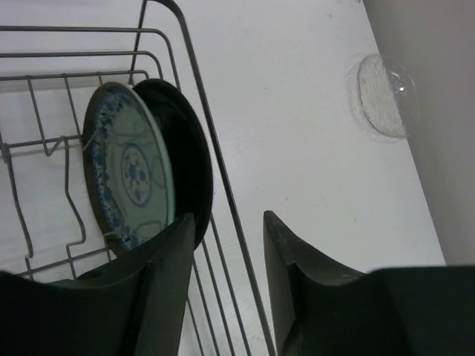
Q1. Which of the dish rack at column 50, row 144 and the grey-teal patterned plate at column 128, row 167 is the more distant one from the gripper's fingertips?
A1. The dish rack

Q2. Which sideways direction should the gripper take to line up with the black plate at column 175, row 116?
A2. Left

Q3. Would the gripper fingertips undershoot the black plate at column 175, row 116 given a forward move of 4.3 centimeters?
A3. Yes

